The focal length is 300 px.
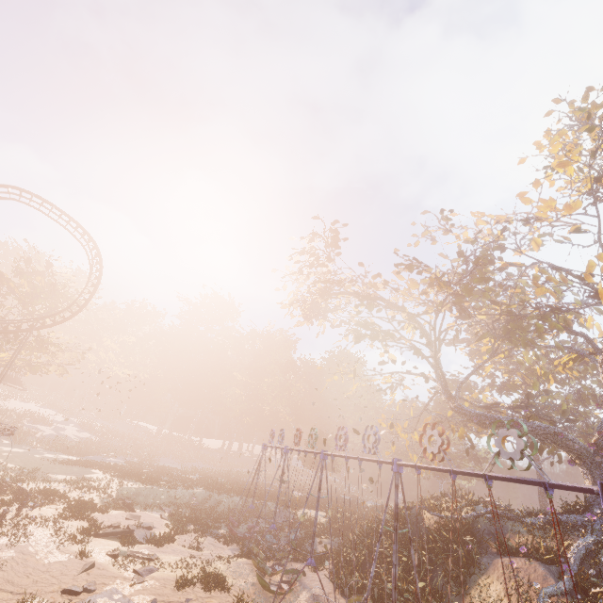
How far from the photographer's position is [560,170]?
2580 cm

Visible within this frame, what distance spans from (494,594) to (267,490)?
29577mm

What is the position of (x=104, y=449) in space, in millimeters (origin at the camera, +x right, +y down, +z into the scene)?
(-28990, 21795, 44281)

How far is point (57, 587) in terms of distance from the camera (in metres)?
11.1

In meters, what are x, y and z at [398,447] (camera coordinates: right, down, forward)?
(18.41, 27.75, 57.47)

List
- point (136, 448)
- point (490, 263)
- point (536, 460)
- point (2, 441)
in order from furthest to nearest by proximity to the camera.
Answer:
point (136, 448) → point (536, 460) → point (2, 441) → point (490, 263)

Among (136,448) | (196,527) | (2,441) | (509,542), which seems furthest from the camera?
(136,448)

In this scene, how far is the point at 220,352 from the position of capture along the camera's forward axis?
76.1 m

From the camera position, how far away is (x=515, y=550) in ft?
47.8

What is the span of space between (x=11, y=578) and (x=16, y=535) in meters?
4.03

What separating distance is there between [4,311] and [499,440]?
348 ft

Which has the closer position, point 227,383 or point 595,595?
point 595,595

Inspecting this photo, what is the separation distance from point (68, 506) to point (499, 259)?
115 ft

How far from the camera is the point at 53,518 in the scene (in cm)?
1650

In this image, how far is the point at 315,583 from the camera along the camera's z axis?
1616 cm

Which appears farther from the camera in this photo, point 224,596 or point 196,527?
point 196,527

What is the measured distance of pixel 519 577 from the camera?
1294 cm

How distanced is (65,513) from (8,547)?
6.59 m

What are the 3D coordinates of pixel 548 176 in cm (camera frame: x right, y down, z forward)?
(2248, -1135, 2741)

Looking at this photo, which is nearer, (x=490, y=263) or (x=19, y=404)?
(x=490, y=263)

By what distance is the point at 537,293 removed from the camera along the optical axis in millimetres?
19250

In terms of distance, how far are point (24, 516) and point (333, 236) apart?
83.4 feet

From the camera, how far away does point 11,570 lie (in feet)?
36.7
